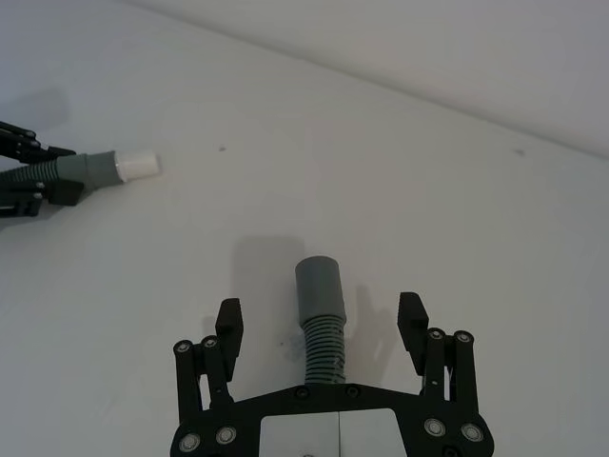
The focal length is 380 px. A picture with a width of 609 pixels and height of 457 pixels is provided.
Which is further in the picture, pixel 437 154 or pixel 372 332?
pixel 437 154

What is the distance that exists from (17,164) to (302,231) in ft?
0.704

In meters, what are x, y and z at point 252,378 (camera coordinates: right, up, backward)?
(-0.030, -0.085, -0.211)

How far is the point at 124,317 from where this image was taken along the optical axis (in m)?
0.224

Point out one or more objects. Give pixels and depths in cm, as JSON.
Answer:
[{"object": "smooth grey cuff", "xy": [320, 282], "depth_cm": 20.3}]

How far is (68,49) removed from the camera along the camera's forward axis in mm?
342

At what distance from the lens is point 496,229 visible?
10.74 inches

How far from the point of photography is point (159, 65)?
341mm

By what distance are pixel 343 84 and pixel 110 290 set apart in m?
0.257

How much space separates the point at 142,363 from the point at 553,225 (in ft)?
0.980

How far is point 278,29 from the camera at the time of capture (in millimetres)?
372

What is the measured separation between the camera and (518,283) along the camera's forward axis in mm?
254

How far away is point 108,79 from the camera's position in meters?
0.327

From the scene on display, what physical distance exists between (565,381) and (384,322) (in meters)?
0.114

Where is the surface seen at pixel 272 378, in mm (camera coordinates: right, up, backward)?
(-19, -85, -212)

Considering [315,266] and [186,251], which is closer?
[315,266]

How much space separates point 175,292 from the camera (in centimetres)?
23.4

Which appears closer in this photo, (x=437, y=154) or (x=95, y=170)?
(x=95, y=170)
